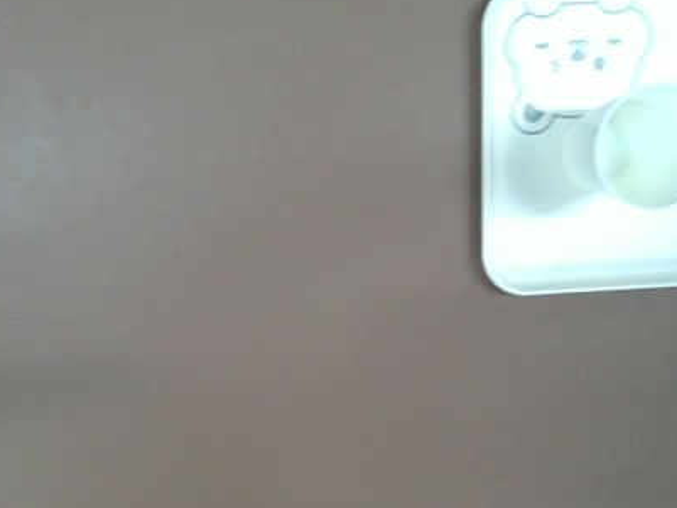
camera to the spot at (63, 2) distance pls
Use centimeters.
47 centimeters
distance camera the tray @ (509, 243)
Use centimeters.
50 centimeters
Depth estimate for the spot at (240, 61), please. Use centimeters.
48 centimeters
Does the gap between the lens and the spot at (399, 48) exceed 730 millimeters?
no
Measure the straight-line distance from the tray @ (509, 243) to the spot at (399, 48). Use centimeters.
16 centimeters
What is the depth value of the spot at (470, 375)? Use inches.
20 inches
